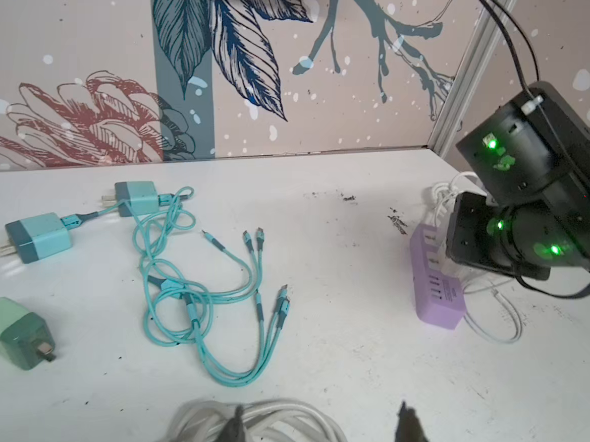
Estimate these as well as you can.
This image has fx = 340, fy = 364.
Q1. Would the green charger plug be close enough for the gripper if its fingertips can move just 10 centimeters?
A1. No

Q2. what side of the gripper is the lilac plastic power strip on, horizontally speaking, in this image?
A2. Right

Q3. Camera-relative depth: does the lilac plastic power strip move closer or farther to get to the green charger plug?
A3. Closer

